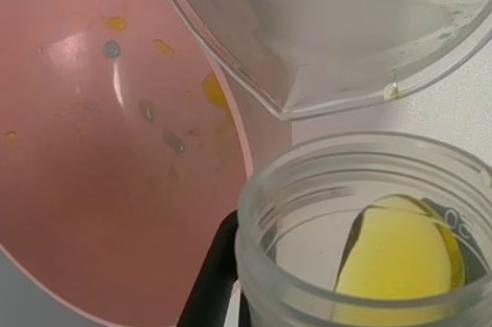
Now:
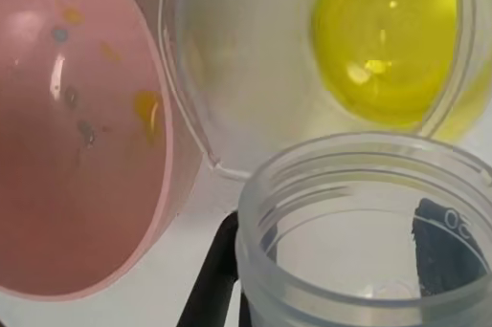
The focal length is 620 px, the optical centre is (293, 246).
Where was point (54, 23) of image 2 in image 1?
[101, 38]
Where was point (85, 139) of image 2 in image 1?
[175, 149]
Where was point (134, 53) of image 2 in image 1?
[189, 37]
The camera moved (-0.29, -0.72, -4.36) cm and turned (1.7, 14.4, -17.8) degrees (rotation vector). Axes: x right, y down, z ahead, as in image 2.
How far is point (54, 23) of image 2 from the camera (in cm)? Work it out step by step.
Same point in image 1: (101, 38)
Lens distortion: small
Corrected for the turn = (101, 38) rotated by (-1.7, -14.4, 17.8) degrees = (-1, -41)
Disparity in y = -41 - 23 = -64 px
Pixels from centre = -41 - 246 = -287 px
Depth = (focal length × move down - pixels from centre × move ahead) / disparity = (620 × (-0.72) - (-287) × (-4.36)) / (-64) = (-446.4 - 1251.32) / (-64) = -1697.72 / (-64) = 26.5 cm
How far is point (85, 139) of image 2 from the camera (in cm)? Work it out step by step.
Same point in image 1: (175, 149)
Lens distortion: small
Corrected for the turn = (175, 149) rotated by (-1.7, -14.4, 17.8) degrees = (42, 102)
Disparity in x = 42 - 85 = -43 px
Pixels from centre = 42 - 293 = -251 px
Depth = (focal length × move right - pixels from centre × move ahead) / disparity = (620 × (-0.29) - (-251) × (-4.36)) / (-43) = (-179.8 - 1094.36) / (-43) = -1274.16 / (-43) = 29.6 cm
